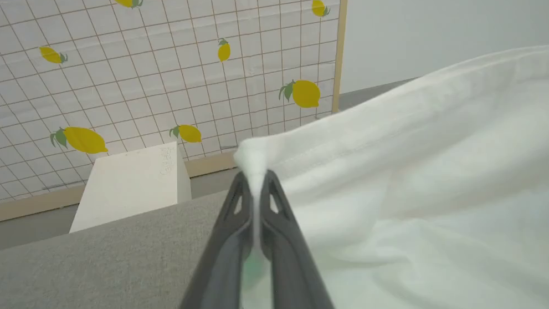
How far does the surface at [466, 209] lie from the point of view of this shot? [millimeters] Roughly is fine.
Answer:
213 mm.
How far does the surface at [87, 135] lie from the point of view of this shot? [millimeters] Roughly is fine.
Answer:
617 mm.
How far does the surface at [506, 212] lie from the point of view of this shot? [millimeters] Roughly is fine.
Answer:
215 mm.
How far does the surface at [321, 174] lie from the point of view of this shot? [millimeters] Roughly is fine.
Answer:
148 mm.
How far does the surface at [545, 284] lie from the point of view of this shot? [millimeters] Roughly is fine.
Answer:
177 mm.
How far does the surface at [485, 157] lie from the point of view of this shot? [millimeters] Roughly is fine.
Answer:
201 mm.
